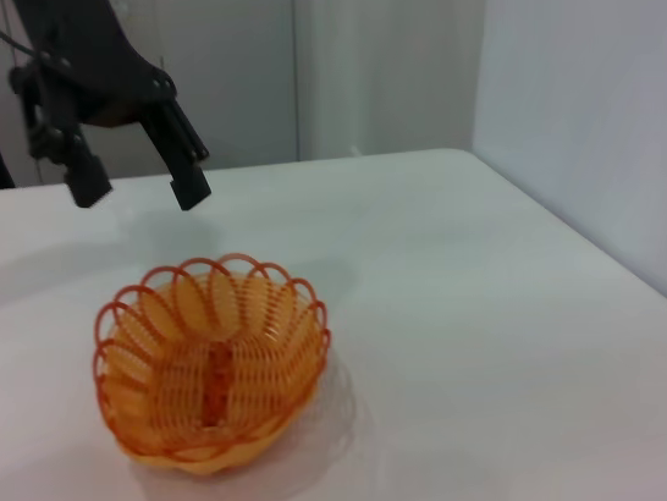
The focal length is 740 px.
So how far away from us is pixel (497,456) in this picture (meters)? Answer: 0.446 m
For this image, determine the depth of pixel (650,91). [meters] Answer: 0.608 m
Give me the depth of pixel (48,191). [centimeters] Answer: 76.0 cm
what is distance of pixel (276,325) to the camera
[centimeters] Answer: 51.8 cm
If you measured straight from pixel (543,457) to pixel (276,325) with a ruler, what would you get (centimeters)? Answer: 19.4 cm
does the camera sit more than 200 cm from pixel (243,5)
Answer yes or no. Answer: no
